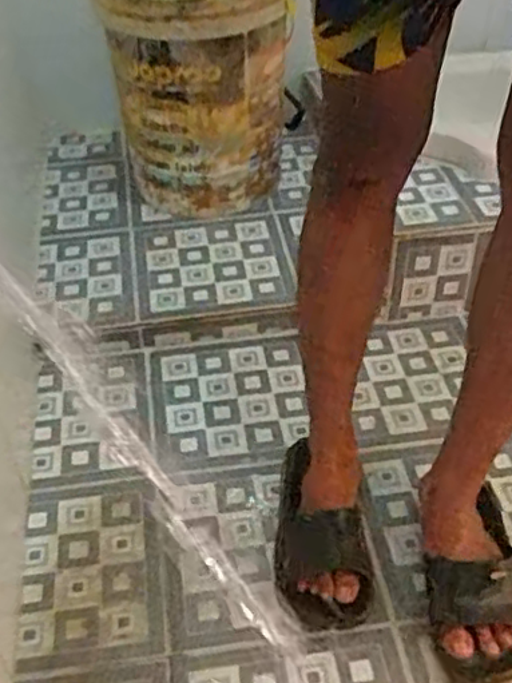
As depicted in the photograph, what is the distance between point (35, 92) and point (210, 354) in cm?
57.7

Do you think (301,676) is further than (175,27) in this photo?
No

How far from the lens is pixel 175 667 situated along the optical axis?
80.8 cm

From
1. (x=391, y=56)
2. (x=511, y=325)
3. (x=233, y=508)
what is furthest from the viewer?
(x=233, y=508)

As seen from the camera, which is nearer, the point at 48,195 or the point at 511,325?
the point at 511,325

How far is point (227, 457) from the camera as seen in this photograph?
1.018 m

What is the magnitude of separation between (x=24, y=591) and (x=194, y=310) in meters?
0.482

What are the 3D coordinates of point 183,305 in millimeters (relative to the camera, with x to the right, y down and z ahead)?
(-109, -54, 1176)

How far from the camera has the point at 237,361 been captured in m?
1.149

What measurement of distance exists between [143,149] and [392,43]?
2.170 feet

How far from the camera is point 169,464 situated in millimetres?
1016

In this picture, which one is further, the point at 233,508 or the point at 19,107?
the point at 19,107

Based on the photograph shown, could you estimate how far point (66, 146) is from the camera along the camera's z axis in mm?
1478

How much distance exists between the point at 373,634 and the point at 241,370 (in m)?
0.436

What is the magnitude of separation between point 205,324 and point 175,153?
0.959 feet

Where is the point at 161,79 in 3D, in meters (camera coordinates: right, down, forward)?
(-0.143, -0.394, 1.181)

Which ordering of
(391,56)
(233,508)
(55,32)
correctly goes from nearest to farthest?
(391,56) → (233,508) → (55,32)

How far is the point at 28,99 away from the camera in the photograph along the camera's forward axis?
1.335 m

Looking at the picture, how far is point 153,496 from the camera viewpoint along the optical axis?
976mm

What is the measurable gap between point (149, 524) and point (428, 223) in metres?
0.589

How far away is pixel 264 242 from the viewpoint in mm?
1266

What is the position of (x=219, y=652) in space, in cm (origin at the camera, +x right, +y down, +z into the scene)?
(-3.9, 33.5, 82.0)

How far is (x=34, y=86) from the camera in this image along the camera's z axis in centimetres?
133.7
